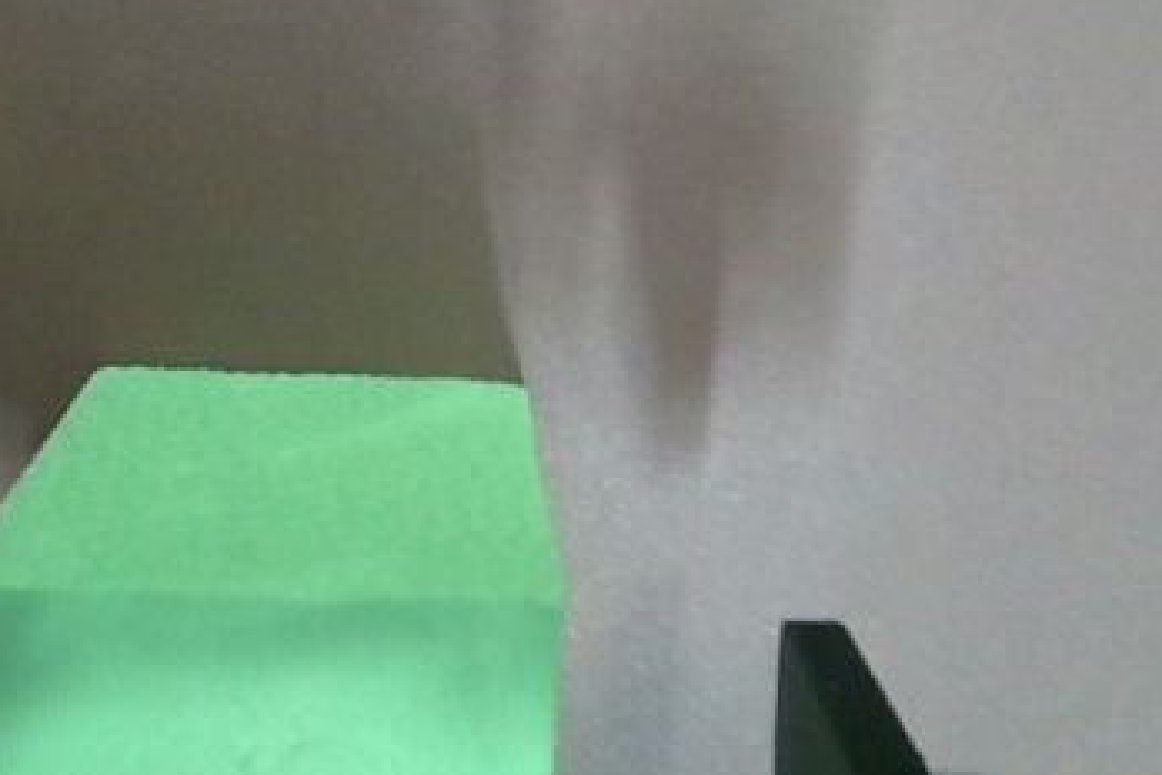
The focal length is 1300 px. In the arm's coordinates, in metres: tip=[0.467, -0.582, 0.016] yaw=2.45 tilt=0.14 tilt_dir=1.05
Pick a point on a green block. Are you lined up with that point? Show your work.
Green block: at (258, 689)
Spot straight below the gripper: (400, 687)
Gap right in the image ≈ -0.010 m
Gap up in the image ≈ 0.025 m
Image right, in the arm's axes = (cos(yaw), sin(yaw)) = (cos(2.45), sin(2.45)) = (-0.770, 0.638)
Image up, in the arm's axes = (-sin(yaw), cos(yaw)) = (-0.638, -0.770)
Move = gap right * image right + gap up * image up = -0.010 * (-0.770, 0.638) + 0.025 * (-0.638, -0.770) = (-0.008, -0.026) m
New position = tip + move = (0.467, -0.582) + (-0.008, -0.026) = (0.459, -0.608) m
Length of the move = sqrt((-0.008)^2 + (-0.026)^2) = 0.027 m
Lined up (within 0.02 m)? 0.027 >= 0.02, so no
